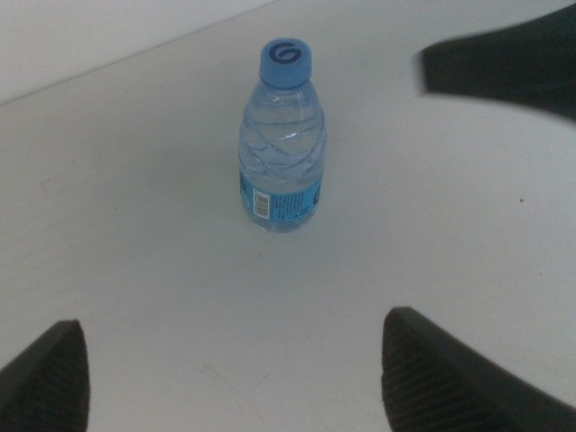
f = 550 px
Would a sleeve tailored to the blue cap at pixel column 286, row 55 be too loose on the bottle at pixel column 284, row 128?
No.
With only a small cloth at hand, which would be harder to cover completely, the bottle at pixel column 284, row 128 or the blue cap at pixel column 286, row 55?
The bottle.
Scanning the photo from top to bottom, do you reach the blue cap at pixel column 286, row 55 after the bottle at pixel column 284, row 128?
No.
